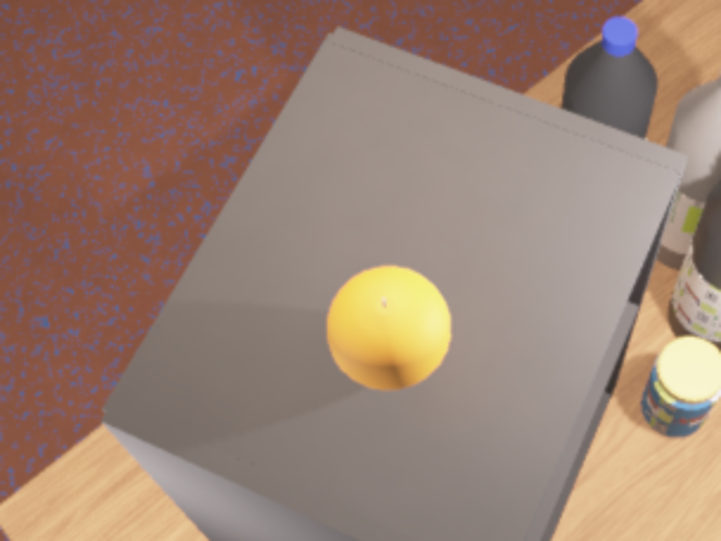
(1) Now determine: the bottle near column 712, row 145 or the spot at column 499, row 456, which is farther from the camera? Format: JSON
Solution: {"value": "bottle near column 712, row 145"}
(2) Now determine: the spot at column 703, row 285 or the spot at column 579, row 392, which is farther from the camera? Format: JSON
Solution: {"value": "spot at column 703, row 285"}
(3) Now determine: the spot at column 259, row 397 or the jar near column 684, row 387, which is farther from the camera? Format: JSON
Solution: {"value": "jar near column 684, row 387"}
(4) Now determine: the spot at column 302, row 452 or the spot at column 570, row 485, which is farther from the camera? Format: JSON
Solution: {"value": "spot at column 570, row 485"}
